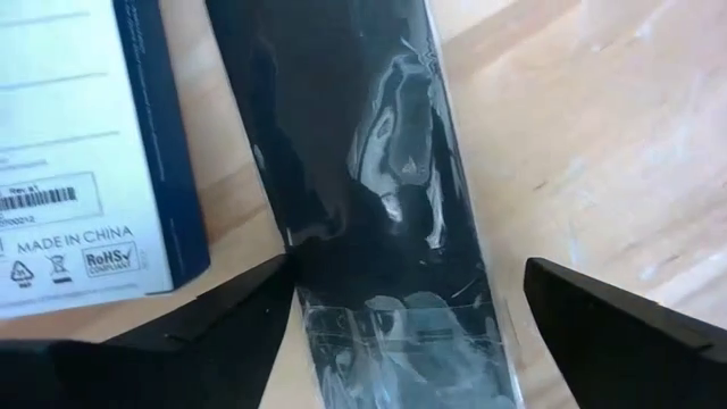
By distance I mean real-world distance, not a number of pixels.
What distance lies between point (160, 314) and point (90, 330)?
22 mm

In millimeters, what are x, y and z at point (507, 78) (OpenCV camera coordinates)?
(41, -38, 107)

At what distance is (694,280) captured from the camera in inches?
4.43

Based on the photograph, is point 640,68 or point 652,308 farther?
point 640,68

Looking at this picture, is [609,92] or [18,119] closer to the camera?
[18,119]

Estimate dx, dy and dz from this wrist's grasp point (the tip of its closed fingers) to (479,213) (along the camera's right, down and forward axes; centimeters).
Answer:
(2.4, -1.8, 0.0)

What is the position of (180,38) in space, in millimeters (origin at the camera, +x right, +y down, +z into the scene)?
(-53, -49, 104)

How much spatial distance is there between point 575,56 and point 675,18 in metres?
0.031

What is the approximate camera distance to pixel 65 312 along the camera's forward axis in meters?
0.109

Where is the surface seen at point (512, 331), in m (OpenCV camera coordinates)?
(0.045, 0.038, 0.113)

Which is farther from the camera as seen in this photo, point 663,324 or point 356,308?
point 356,308

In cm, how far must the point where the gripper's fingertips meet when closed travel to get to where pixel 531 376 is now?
5.4

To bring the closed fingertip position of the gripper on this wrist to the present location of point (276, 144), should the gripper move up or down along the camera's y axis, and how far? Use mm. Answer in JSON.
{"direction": "up", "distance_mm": 36}

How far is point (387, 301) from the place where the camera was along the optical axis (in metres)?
0.100

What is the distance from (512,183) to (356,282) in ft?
0.179

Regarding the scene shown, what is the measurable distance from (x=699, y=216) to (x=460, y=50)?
0.089m

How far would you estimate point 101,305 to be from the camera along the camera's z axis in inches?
4.31

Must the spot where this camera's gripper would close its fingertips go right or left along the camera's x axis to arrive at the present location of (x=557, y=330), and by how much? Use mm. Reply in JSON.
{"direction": "right", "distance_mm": 33}

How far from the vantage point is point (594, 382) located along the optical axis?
0.071 metres

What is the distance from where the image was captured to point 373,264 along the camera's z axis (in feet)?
0.324

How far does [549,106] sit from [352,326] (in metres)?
0.086

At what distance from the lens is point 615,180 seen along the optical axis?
0.360 feet

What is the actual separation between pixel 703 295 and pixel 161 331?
5.85 inches

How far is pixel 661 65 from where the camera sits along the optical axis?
0.107 meters

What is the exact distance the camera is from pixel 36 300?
8.1cm
